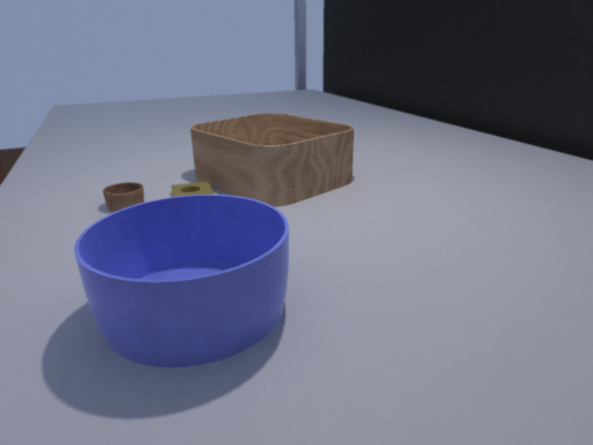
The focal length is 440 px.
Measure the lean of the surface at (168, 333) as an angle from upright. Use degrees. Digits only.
5
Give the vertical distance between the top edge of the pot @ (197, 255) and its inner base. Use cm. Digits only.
5.8
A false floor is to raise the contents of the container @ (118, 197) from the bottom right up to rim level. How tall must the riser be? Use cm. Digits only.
1.7
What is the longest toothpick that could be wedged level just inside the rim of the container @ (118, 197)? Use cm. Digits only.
3.9
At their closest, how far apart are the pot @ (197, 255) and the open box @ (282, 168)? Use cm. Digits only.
13.4
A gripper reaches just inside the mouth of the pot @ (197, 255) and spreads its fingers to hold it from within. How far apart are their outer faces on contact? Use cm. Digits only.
13.3
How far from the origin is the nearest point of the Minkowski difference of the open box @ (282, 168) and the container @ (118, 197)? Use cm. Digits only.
8.6
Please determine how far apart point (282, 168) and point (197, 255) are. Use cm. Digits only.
15.8
